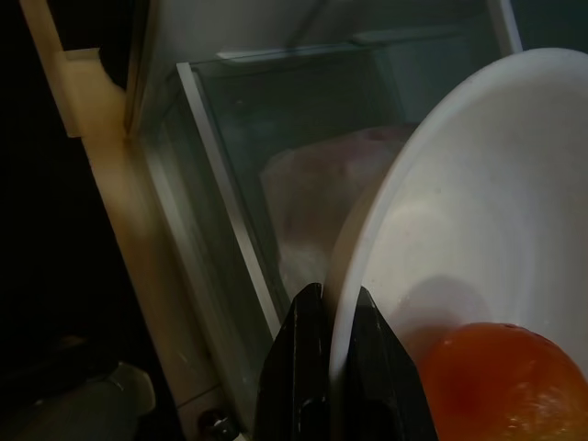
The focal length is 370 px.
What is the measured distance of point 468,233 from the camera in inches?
5.66

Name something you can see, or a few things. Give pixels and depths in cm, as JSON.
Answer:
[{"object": "fruit", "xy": [496, 380], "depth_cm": 10.4}]

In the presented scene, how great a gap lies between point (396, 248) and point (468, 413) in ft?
0.172

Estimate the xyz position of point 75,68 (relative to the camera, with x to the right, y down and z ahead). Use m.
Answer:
(-0.309, -0.211, 0.515)

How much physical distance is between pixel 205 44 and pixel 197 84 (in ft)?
0.141

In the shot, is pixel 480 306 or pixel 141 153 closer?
pixel 480 306

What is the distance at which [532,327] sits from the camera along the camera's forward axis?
0.517 feet

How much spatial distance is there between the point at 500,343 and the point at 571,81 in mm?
79

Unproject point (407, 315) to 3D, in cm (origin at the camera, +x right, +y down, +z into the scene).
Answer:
(4.0, 3.5, 13.2)

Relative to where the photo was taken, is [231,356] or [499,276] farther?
[231,356]

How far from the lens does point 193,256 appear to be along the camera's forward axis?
0.454m

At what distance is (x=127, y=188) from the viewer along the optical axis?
0.532 meters

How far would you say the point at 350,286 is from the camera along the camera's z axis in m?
0.076

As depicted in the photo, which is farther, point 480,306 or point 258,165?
point 258,165

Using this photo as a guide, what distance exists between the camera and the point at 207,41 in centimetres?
26.0

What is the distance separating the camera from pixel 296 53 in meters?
0.335

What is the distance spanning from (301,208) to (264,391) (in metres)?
0.220

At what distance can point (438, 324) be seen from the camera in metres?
0.139
